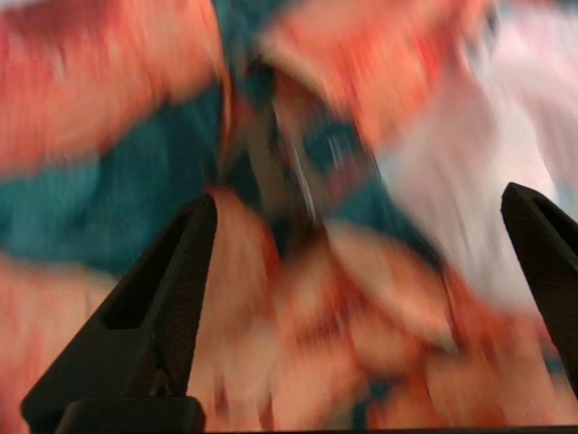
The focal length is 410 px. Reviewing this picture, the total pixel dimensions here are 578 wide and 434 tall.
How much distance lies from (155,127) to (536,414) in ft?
0.662

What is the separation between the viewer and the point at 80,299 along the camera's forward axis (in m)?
0.155

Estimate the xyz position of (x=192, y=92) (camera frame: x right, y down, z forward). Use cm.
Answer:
(-3.8, -5.0, 16.9)

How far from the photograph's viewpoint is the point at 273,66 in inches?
6.51

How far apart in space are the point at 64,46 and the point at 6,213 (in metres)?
0.064

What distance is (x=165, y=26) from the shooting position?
16.3 centimetres

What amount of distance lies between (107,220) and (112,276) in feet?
0.072

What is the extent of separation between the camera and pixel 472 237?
0.547 feet

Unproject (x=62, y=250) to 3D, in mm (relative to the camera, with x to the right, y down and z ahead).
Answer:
(-83, 12, 158)

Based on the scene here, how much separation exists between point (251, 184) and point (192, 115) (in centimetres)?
3.7

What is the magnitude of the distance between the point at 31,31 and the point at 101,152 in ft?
0.154

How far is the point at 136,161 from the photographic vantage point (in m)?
0.168

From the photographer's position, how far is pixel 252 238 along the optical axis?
0.555ft

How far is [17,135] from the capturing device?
0.156 meters

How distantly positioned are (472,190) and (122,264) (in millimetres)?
145

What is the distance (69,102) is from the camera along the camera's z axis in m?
0.159

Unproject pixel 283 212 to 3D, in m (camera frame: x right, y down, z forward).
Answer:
(-0.002, -0.002, 0.171)

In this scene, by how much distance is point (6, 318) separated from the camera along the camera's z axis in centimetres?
15.1
